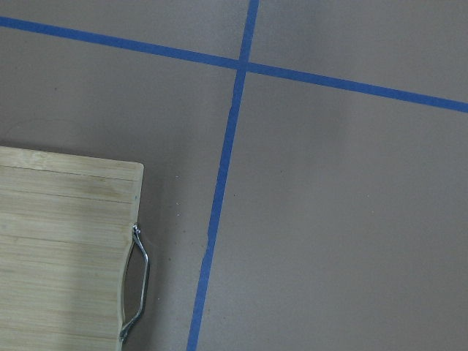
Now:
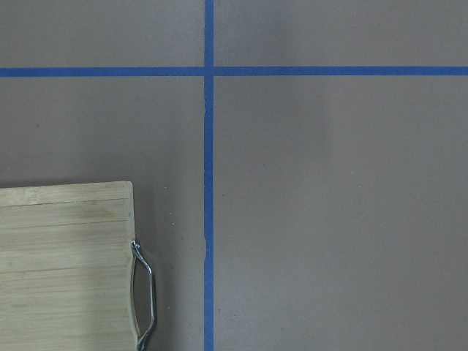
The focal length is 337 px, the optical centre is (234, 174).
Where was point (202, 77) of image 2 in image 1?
[234, 71]
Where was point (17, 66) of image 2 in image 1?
[44, 22]
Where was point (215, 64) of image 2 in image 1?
[250, 60]
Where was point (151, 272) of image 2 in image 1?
[147, 260]
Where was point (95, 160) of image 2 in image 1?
[109, 135]
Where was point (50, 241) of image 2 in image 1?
[49, 211]
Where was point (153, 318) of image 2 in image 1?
[141, 307]
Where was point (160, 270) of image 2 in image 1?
[156, 260]
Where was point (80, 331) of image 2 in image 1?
[65, 308]
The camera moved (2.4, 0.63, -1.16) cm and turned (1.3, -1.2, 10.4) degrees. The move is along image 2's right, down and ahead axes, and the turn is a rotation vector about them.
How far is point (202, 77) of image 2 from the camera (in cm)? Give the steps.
Same point in image 1: (234, 71)
Lens distortion: small
Corrected for the turn = (234, 71) rotated by (-1.3, 1.2, -10.4) degrees = (223, 80)
Shift in x = 223 − 202 = 21 px
Pixels from centre = 223 − 234 = -11 px
Depth = (focal length × move right − pixels from centre × move ahead) ÷ shift = (337 × 2.4 − (-11) × (-1.16)) ÷ 21 = (808.8 − 12.76) ÷ 21 = 796.04 ÷ 21 = 37.9 cm
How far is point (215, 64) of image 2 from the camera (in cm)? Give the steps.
Same point in image 1: (250, 60)
Lens distortion: small
Corrected for the turn = (250, 60) rotated by (-1.3, 1.2, -10.4) degrees = (237, 67)
Shift in x = 237 − 215 = 22 px
Pixels from centre = 237 − 234 = 3 px
Depth = (focal length × move right − pixels from centre × move ahead) ÷ shift = (337 × 2.4 − 3 × (-1.16)) ÷ 22 = (808.8 − (-3.48)) ÷ 22 = 812.28 ÷ 22 = 36.9 cm
